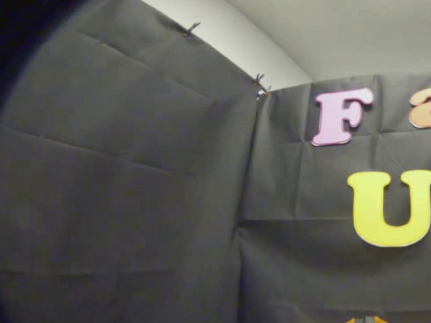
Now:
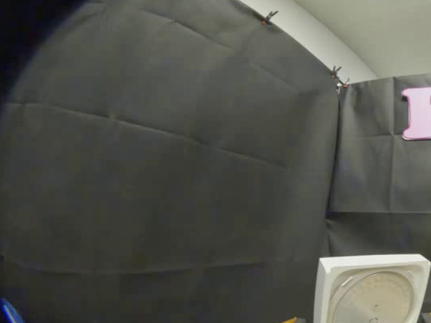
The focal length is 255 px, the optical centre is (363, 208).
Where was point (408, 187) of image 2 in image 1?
[314, 193]
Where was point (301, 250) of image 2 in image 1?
[211, 257]
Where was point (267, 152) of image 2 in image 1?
[176, 163]
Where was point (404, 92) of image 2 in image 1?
[319, 98]
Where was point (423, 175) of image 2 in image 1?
[330, 180]
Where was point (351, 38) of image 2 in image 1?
[290, 44]
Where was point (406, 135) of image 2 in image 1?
[315, 141]
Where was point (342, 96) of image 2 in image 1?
[261, 104]
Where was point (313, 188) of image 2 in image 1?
[224, 197]
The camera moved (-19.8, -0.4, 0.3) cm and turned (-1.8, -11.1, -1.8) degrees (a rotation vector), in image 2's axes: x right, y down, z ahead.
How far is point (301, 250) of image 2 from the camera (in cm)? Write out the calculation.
Same point in image 1: (211, 257)
Lens distortion: too large to triangulate
Depth ≈ 107.0 cm
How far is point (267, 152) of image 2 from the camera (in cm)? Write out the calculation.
Same point in image 1: (176, 163)
Lens distortion: too large to triangulate
Depth ≈ 92.7 cm
